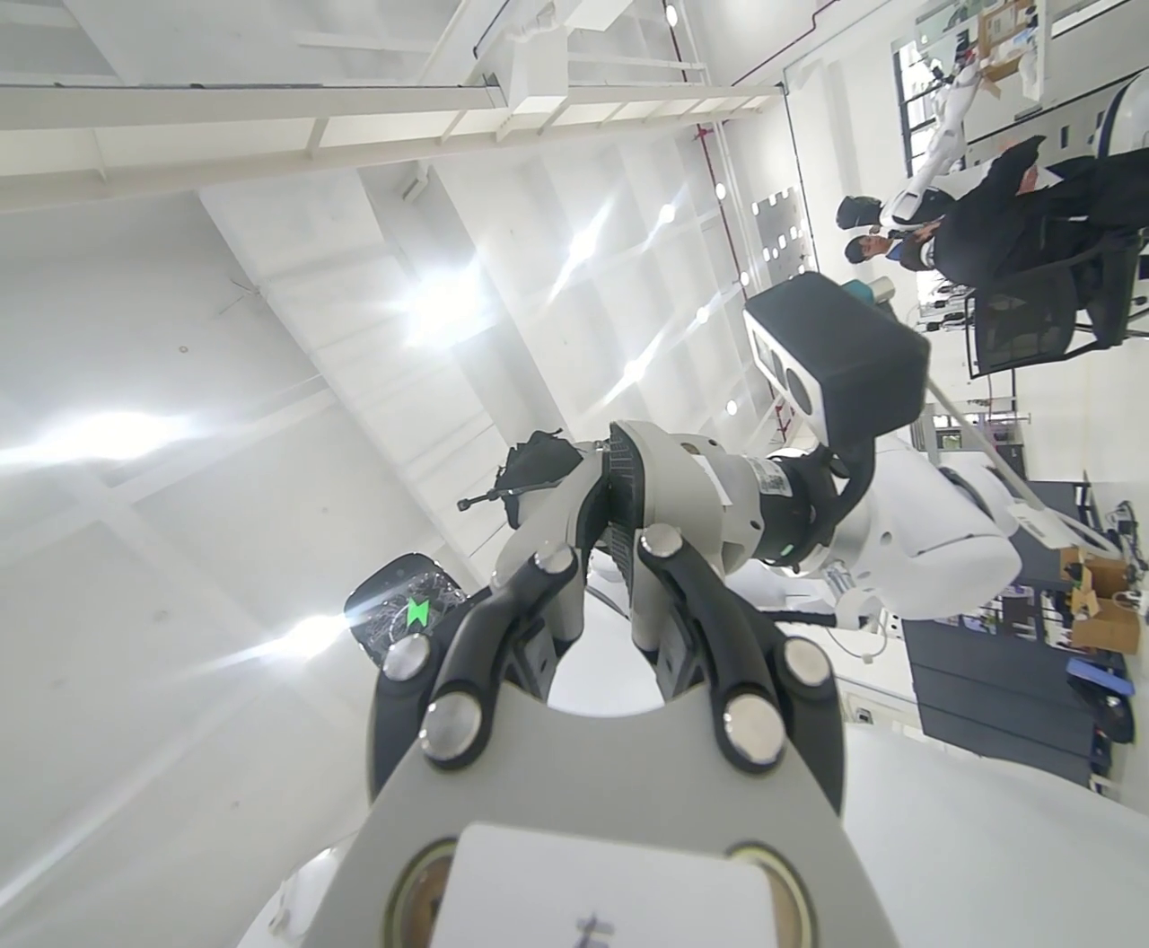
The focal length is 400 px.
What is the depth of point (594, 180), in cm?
584.6
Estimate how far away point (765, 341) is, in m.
0.161
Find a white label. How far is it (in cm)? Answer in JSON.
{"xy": [516, 887], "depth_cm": 4.3}
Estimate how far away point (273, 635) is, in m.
4.020
